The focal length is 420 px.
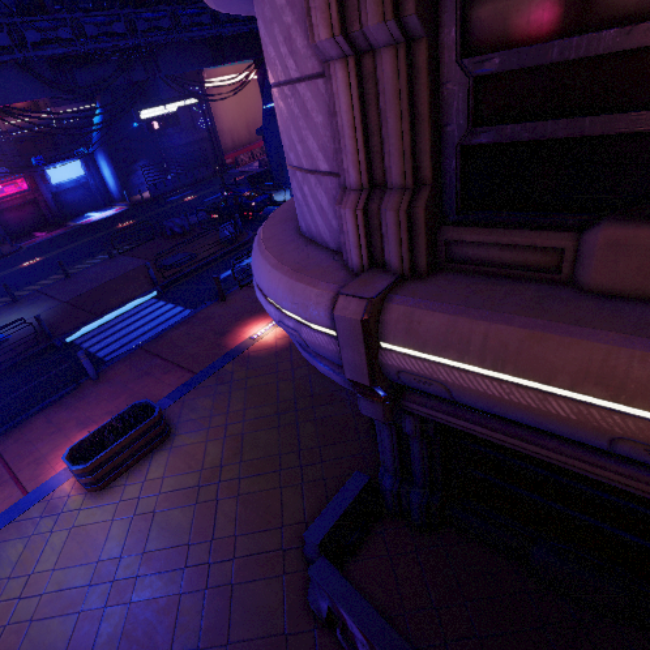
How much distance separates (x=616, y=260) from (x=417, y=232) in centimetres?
170

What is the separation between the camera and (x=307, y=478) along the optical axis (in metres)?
8.30

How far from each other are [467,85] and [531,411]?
288cm

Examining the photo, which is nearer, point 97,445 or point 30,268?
point 97,445

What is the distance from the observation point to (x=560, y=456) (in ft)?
13.6

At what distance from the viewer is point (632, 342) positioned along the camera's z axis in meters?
3.16

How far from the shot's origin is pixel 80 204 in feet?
134

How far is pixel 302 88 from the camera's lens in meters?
4.87

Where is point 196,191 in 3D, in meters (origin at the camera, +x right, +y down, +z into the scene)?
(-12.10, -12.39, 39.02)

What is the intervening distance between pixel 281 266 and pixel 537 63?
3.36 m

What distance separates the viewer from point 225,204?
26539 millimetres

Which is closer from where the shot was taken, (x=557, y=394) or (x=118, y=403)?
(x=557, y=394)

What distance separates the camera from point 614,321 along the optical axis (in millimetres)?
3358

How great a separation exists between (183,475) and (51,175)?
39799 mm

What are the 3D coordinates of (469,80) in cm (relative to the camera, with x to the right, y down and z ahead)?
(123, -210, 381)

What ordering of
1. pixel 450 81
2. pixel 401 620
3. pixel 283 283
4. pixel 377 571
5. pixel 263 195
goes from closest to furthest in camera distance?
pixel 450 81 < pixel 283 283 < pixel 401 620 < pixel 377 571 < pixel 263 195

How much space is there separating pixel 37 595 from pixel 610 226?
993 cm

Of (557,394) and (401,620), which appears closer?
(557,394)

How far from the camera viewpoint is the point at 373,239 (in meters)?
4.75

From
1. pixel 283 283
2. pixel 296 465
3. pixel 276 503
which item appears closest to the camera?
pixel 283 283

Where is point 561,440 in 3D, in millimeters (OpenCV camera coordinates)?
(2306, 1143, 4179)

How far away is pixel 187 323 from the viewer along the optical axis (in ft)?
50.2

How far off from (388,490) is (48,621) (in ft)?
20.1
